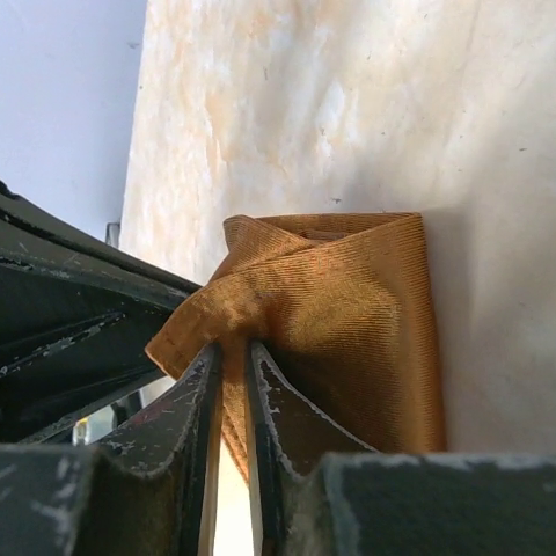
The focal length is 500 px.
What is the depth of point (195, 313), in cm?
14.2
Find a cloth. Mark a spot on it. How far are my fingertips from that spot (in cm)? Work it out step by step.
Where the fingertips would meet: pixel (233, 350), depth ≈ 14.9 cm
Cloth: pixel (316, 289), depth ≈ 12.6 cm
Ahead = object depth - fingertip depth = 12.6 - 14.9 = -2.3 cm
Right of the fingertips ≈ 2.1 cm
Down from the fingertips ≈ -1.9 cm
Straight-line distance = √(ahead² + right² + down²) = √((-2.3)² + 2.1² + (-1.9)²) = 3.6 cm
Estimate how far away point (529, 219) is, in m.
0.093
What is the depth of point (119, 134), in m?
0.525
